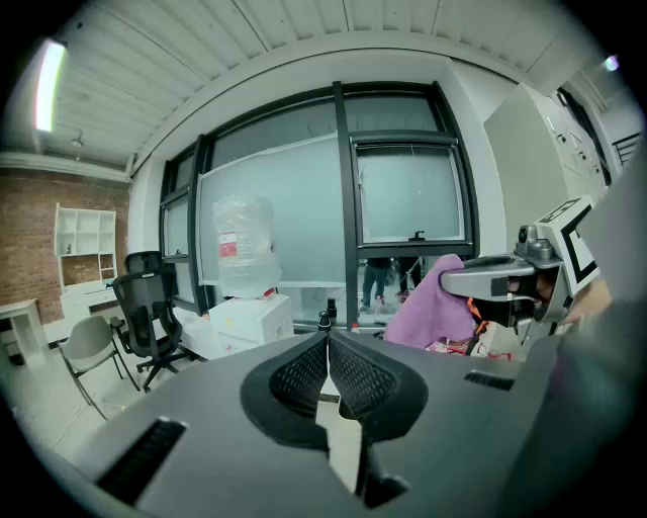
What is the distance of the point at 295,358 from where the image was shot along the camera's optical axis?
0.238 feet

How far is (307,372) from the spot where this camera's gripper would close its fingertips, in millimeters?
39

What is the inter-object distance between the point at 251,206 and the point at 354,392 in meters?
0.634

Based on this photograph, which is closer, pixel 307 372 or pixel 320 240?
pixel 307 372

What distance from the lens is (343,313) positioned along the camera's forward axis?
1246 millimetres

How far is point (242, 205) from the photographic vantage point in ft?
1.749

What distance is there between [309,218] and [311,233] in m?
0.119

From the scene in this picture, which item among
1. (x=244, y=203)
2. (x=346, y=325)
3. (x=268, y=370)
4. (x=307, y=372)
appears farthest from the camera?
(x=346, y=325)

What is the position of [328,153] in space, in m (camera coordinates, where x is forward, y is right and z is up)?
(1.066, 0.021, 0.830)

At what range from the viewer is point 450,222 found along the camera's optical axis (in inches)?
35.77

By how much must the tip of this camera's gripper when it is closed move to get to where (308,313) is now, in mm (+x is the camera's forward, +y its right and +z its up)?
(1219, -158, -445)

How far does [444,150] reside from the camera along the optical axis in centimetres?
85.2

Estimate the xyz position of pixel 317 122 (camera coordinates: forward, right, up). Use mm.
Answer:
(1104, -67, 1217)

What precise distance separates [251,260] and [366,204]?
32.94 inches

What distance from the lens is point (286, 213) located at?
1188mm

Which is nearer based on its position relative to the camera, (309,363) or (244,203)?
(309,363)

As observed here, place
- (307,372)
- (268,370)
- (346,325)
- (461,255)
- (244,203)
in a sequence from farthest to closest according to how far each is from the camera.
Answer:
(346,325) > (461,255) > (244,203) > (307,372) > (268,370)

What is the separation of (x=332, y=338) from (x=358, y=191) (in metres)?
1.051

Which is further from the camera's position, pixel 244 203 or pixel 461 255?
pixel 461 255

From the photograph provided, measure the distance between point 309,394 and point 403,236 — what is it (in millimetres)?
1099

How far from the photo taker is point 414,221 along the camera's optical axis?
3.174 feet

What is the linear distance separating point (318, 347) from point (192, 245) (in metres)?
1.956

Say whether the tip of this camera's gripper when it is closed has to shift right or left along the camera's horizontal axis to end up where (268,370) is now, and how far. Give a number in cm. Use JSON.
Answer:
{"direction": "left", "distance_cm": 3.5}

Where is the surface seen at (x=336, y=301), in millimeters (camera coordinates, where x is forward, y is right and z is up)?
(1259, 91, -372)

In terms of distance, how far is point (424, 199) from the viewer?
0.939 metres

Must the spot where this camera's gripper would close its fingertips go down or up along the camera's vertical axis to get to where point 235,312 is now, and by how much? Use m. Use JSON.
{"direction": "down", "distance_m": 0.167}

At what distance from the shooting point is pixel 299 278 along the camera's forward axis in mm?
1212
